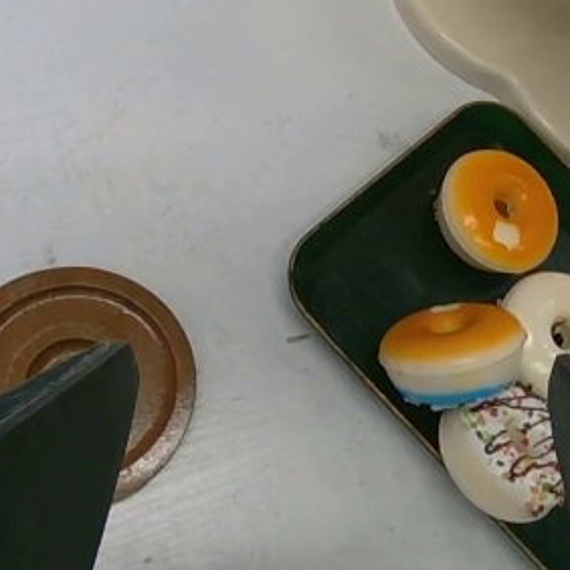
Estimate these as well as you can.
Input: In the robot's view, is the cream donut located at (447, 356) wider than 100 mm?
Output: No
Input: Relative to the orange donut located at (498, 211), where is the cream donut located at (447, 356) along the camera's left/right, up/down and forward/back axes?
Output: Left: 34 mm, down: 70 mm, back: 70 mm
Input: in the photo, does the sprinkled donut located at (498, 443) have to go down or up to get to the cream donut located at (447, 356)?
Output: Up
